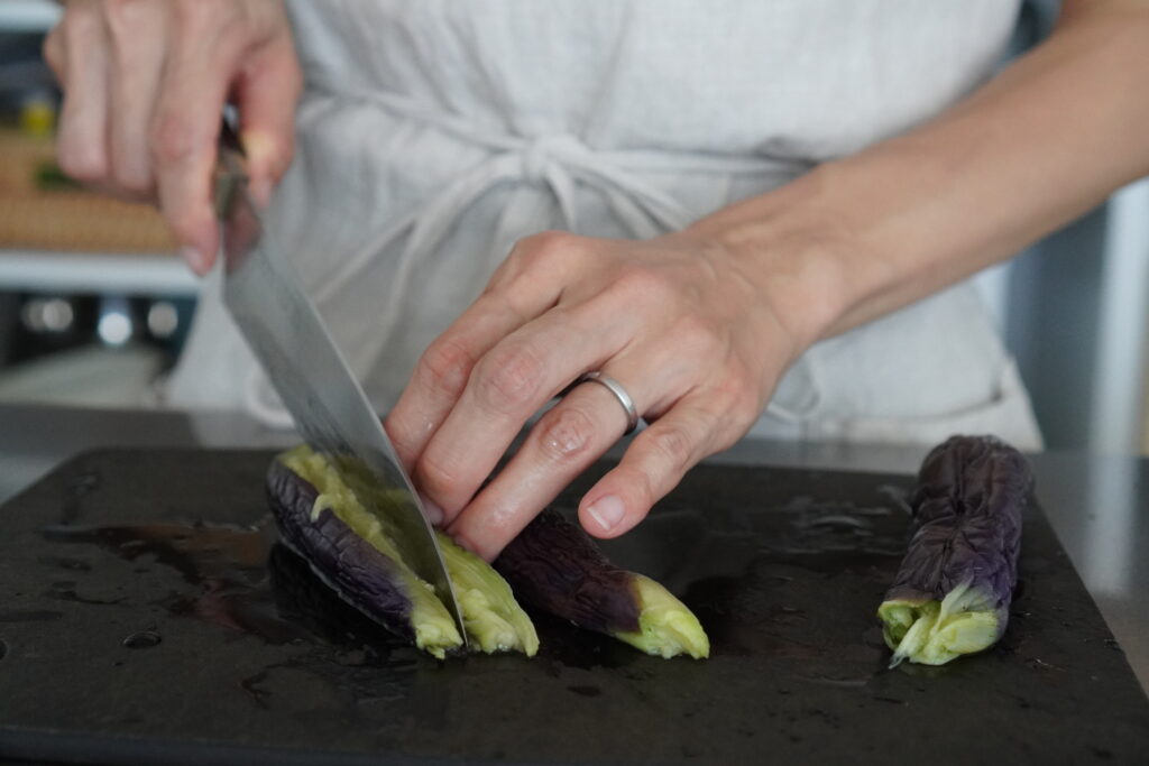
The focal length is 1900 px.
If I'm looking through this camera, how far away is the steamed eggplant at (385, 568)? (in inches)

19.5 in

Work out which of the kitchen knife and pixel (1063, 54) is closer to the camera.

the kitchen knife

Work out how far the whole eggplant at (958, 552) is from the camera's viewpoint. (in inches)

19.3 in

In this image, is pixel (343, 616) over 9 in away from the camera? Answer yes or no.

yes

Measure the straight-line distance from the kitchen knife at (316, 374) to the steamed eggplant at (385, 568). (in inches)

3.3 in

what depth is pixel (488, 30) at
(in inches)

26.2 in

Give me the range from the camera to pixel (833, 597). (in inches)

20.0 in

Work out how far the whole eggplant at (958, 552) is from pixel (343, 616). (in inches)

6.3 in

